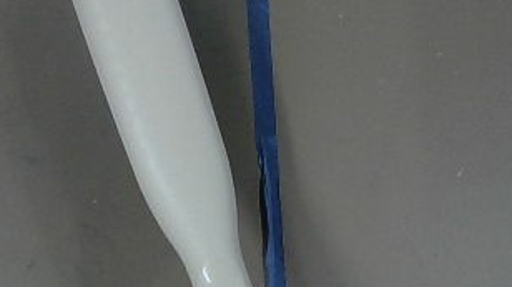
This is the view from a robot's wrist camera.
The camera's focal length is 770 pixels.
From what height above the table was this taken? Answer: 38.1 centimetres.
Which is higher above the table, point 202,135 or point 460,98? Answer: Point 202,135.
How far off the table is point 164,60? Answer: 5.3 centimetres.
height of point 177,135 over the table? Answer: 5.4 centimetres.
